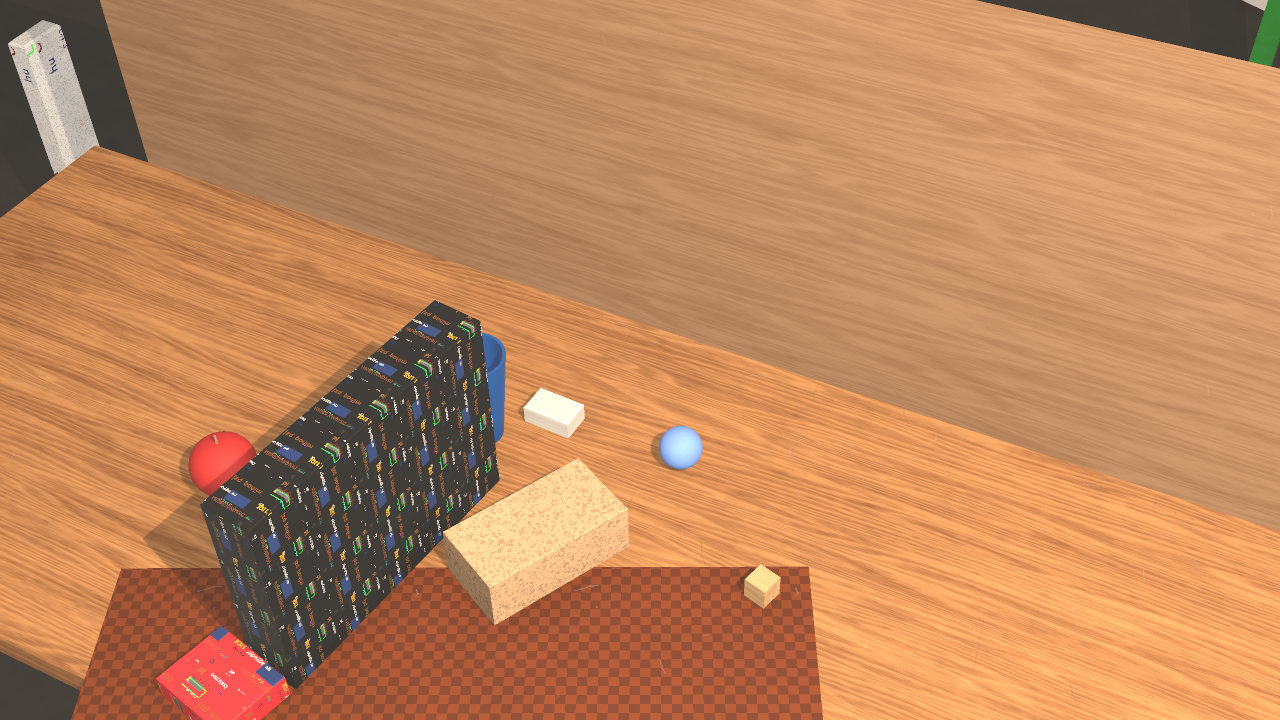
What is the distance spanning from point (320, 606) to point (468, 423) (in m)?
0.212

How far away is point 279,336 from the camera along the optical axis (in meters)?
1.596

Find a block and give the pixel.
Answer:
[762,586]

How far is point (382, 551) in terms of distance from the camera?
1.302m

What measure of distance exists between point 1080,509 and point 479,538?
1.875 feet

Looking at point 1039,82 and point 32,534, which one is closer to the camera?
point 1039,82

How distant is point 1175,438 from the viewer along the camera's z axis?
147.6cm

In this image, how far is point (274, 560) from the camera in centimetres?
116.6

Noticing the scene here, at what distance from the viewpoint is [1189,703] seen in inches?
49.07

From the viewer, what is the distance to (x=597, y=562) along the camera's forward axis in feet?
4.458

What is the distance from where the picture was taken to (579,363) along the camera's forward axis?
1.559m

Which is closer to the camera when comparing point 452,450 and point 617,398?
point 452,450

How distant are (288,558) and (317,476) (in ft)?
0.236

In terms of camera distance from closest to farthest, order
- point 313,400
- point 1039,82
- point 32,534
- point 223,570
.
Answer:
point 223,570, point 1039,82, point 32,534, point 313,400

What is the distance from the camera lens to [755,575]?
132.2 cm

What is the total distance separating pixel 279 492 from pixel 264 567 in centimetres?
6.2

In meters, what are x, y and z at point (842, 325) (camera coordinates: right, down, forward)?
(0.219, -0.037, 1.587)

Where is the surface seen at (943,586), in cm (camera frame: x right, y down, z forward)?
(27.7, 20.6, 133.9)
